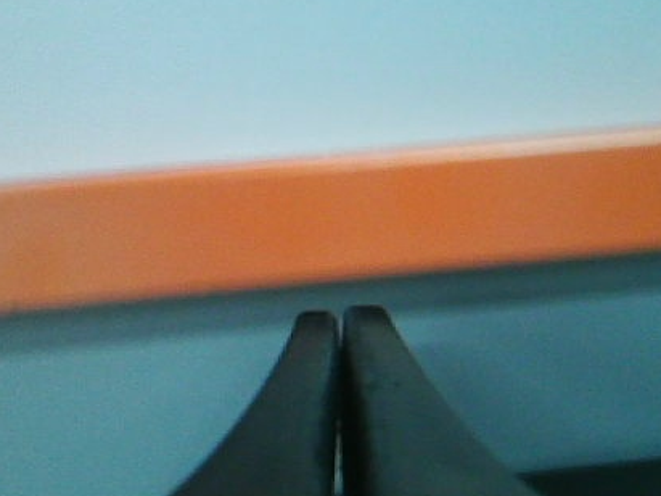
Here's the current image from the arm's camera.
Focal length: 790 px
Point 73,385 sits 17.2 centimeters from the camera.
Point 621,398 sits 17.8 centimeters from the camera.
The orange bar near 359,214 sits 15.8 centimeters from the camera.
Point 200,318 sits 16.9 centimeters from the camera.
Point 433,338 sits 17.3 centimeters from the camera.
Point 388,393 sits 9.2 centimeters from the camera.
